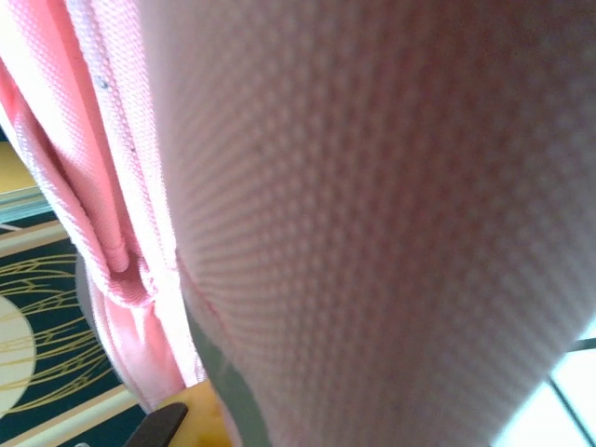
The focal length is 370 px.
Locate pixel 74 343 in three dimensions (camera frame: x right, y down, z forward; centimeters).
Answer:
(-40.6, 21.1, 66.4)

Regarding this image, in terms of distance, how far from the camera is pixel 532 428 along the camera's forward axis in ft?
0.553

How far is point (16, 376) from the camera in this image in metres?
0.618

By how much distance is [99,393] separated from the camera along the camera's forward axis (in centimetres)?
64.6

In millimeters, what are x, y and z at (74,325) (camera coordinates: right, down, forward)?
(-413, 181, 675)

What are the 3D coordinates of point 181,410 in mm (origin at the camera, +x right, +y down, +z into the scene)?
(-20, 31, 61)

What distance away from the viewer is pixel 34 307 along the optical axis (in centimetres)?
66.6

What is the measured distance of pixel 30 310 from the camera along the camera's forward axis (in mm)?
662

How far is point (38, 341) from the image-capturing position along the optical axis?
0.648 meters

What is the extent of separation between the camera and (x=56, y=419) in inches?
24.11

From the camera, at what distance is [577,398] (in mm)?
146

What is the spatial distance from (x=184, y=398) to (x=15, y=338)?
0.763 meters

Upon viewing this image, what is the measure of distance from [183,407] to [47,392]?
0.738 m

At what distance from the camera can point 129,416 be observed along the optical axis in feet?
2.118
